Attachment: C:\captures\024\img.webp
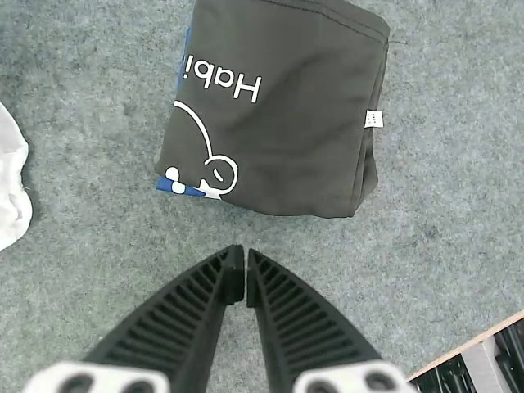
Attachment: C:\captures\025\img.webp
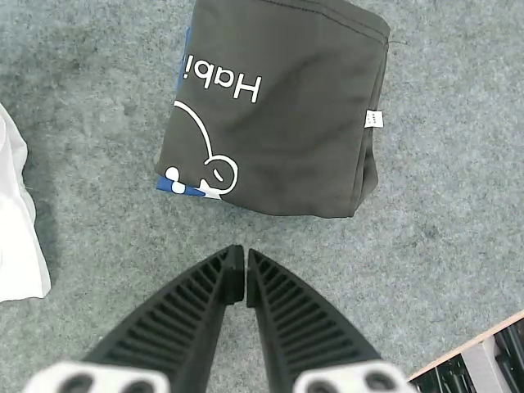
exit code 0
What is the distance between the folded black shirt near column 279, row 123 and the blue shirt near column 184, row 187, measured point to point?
8.5 cm
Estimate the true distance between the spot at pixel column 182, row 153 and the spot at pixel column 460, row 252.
25.5 cm
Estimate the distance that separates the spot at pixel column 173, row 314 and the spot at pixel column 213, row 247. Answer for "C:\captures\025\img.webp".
19.2 cm
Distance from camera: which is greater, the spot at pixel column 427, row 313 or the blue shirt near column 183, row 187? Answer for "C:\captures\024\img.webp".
the spot at pixel column 427, row 313
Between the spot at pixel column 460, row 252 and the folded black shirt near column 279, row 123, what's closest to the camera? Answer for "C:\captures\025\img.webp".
the folded black shirt near column 279, row 123
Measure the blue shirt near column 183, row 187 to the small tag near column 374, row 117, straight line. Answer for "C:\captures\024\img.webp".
15.1 cm
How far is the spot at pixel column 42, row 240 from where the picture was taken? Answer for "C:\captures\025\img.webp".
26.8 cm
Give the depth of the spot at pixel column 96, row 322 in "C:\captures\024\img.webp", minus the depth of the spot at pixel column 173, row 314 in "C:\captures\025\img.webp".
17.1 cm
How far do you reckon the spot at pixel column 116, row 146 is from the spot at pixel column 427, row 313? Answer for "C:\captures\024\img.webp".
29.0 cm
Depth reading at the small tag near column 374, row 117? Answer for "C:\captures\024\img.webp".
27.2 cm
